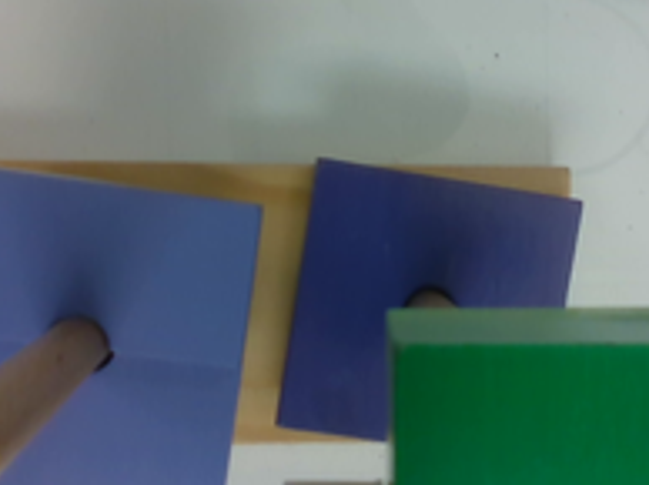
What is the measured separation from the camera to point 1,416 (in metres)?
0.157

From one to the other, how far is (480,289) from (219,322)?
8.8 cm

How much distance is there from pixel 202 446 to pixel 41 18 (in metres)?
0.149

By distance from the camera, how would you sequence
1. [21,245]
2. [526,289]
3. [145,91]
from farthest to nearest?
[145,91] > [526,289] > [21,245]

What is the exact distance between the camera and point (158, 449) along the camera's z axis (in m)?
0.250

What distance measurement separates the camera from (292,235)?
12.06 inches

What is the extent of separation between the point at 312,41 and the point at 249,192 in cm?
5.5

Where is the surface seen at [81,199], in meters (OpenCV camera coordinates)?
(-0.055, -0.010, 0.236)

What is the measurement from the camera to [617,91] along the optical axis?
1.077 feet

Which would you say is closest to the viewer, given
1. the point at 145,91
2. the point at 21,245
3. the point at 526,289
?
the point at 21,245

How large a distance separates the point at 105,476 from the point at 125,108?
0.122 m

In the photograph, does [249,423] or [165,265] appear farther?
[249,423]

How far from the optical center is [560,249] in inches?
11.57

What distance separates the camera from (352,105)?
1.068 feet

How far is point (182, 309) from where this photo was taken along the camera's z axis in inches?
9.42

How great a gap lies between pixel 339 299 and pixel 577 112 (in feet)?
0.337

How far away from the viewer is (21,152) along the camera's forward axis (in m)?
0.323

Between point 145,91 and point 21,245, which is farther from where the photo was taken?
point 145,91

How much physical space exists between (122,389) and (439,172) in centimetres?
12.6

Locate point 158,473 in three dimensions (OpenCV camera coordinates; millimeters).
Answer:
(-40, 56, 251)

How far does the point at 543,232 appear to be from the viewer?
0.963 ft

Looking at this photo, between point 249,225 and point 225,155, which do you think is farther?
point 225,155

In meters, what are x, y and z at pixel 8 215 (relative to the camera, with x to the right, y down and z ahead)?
(-0.071, -0.006, 0.236)
